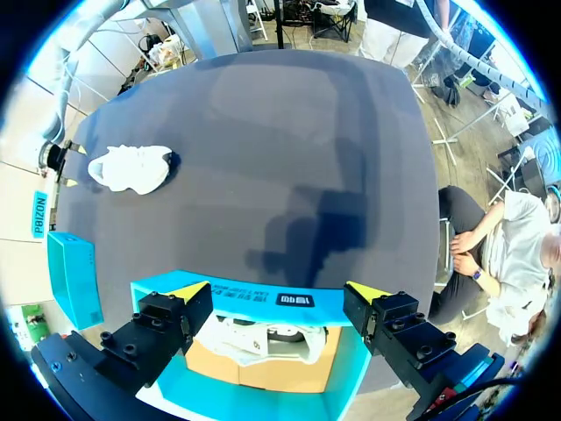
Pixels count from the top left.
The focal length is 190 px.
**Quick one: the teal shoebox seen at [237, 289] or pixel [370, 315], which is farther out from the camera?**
the teal shoebox seen at [237, 289]

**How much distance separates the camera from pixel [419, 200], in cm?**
approximately 32.8 cm

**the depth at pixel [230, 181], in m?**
approximately 0.363 m

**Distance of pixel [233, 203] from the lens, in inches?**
approximately 14.1 in

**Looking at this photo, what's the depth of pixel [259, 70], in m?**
approximately 0.393 m

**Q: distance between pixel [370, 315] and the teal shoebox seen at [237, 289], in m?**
approximately 0.254 m

